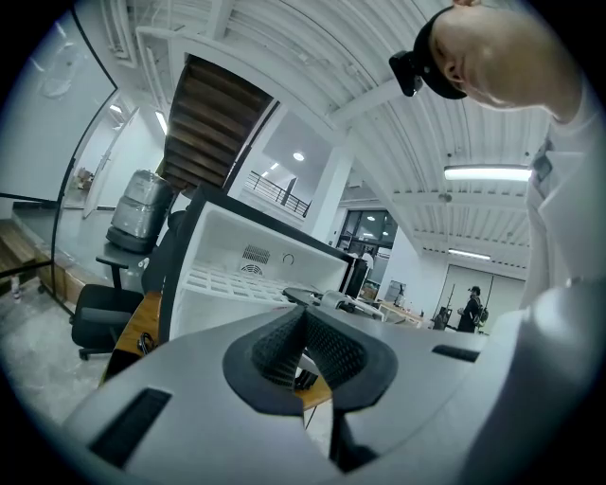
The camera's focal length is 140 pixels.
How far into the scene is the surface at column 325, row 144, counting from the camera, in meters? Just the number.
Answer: 2.29
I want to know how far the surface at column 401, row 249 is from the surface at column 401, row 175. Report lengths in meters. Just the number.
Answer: 4.24
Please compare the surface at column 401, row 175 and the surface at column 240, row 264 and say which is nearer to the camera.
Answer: surface at column 240, row 264
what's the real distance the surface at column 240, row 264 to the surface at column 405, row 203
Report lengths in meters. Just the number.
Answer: 3.06
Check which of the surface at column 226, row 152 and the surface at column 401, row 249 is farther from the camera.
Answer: surface at column 401, row 249
